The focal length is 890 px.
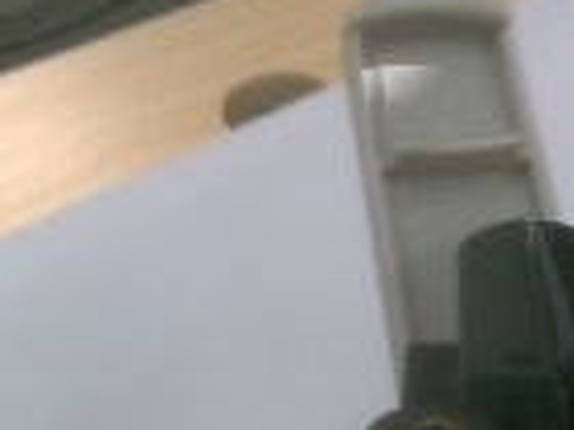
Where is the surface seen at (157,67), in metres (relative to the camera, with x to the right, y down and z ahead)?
(-0.050, -0.060, 0.378)

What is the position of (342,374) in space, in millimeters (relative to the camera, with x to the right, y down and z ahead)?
(16, 44, 246)

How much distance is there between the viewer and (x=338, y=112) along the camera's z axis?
326mm

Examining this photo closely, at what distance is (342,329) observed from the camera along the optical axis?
258mm

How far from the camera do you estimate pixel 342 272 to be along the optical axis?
0.894 ft

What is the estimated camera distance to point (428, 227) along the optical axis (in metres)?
0.15

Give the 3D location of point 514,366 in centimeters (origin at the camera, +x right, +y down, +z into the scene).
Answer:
(2.1, 1.4, 7.9)

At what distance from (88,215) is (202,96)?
92mm

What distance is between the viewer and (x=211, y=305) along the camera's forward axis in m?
0.27

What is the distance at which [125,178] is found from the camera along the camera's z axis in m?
0.33

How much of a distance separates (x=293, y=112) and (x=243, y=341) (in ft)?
0.34

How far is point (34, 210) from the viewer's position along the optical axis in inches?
12.70

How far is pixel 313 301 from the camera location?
0.27 m

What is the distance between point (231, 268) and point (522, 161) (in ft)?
0.44

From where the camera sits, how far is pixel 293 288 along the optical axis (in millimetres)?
269
